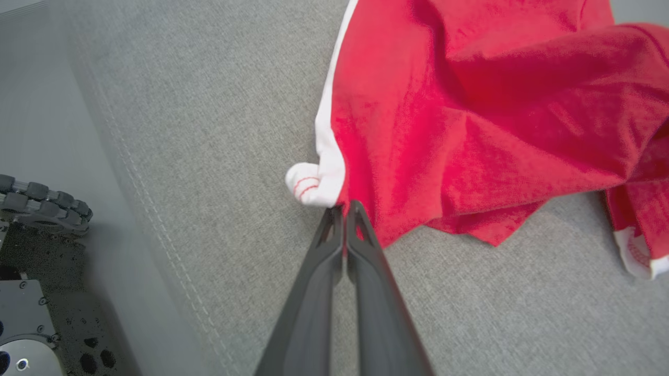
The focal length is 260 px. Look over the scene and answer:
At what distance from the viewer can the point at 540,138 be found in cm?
12.2

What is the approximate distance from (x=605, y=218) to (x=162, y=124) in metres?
0.283

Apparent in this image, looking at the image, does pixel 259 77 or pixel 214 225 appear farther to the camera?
pixel 259 77

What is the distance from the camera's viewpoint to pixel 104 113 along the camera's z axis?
0.563ft

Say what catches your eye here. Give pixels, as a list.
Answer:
- garment (470, 105)

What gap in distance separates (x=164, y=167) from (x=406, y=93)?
150 millimetres

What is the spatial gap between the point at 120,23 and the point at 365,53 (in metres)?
0.191

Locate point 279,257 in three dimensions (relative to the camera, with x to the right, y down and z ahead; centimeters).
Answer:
(-2.8, 3.7, 13.5)

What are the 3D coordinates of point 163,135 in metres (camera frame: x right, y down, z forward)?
(-0.108, -0.033, 0.162)

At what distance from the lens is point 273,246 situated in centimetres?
13.7

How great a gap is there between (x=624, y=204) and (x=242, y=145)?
8.88 inches

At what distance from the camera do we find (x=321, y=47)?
181 millimetres

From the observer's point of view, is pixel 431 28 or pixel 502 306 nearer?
pixel 502 306

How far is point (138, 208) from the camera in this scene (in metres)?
0.152

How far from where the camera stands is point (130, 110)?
169 mm

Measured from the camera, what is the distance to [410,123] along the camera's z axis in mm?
142

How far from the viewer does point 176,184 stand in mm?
152

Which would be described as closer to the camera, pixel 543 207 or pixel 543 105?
pixel 543 105
